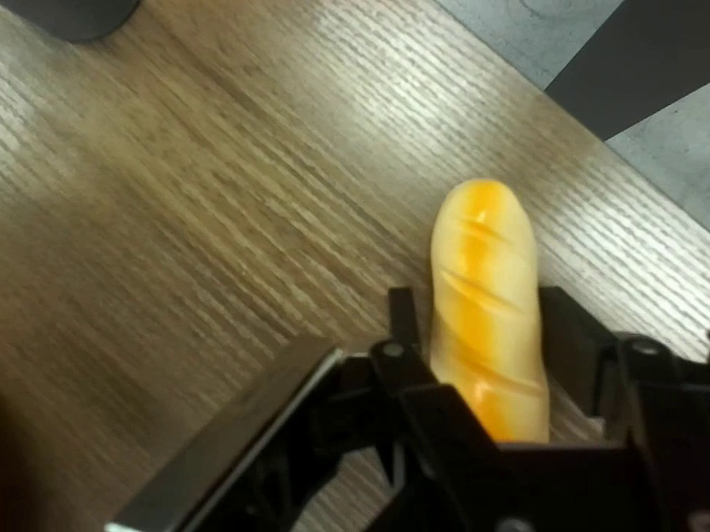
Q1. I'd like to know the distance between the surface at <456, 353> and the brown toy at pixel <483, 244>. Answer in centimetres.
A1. ~3.3 cm.

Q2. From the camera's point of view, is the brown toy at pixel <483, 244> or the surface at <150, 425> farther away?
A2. The surface at <150, 425>.

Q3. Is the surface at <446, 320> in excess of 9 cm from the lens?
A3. Yes.

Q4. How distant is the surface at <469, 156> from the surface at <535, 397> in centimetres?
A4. ~7.7 cm.

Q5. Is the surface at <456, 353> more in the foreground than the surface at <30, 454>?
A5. Yes.

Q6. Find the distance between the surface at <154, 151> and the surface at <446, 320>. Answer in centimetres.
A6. ~11.0 cm.

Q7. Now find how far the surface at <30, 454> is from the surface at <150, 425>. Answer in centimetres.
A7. ~4.2 cm.

